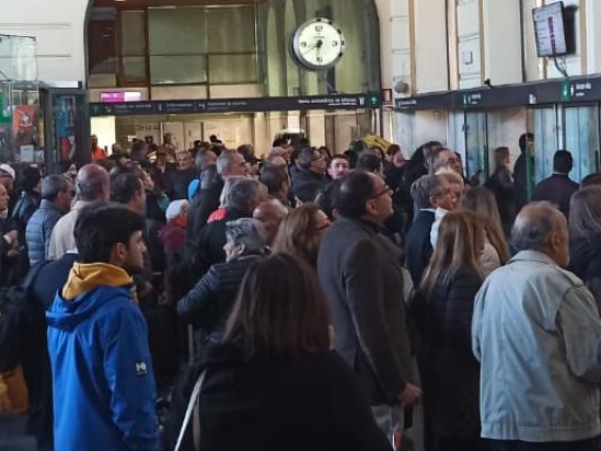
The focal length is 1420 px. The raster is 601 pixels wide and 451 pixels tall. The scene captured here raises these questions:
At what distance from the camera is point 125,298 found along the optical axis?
4.34 metres

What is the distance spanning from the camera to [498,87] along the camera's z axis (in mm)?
16348

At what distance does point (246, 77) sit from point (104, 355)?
78.2ft

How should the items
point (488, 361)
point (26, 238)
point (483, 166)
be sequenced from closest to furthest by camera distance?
point (488, 361)
point (26, 238)
point (483, 166)

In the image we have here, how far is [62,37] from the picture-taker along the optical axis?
832 inches

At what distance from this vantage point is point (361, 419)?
3.06 m

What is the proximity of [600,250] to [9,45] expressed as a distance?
11771 mm

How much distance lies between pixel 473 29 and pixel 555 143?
3637mm

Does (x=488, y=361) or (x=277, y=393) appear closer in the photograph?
(x=277, y=393)

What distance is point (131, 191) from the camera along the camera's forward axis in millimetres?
6430

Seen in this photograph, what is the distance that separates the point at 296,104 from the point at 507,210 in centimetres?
796

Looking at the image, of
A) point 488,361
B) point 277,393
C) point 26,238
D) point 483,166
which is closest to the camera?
point 277,393

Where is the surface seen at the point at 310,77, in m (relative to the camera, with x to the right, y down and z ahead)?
(0.18, -2.53, 24.53)

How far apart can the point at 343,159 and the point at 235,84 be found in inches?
583

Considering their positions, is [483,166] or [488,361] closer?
[488,361]

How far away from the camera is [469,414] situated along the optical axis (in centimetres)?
638

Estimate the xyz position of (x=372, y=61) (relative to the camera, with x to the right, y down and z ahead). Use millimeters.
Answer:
(1139, -2557, 22421)

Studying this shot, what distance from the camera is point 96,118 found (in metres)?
23.2

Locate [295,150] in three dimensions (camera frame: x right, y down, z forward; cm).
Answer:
(-5, -80, 1538)

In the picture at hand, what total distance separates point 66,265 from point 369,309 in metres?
1.32

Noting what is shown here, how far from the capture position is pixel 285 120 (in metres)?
24.7

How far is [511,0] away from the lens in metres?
17.4
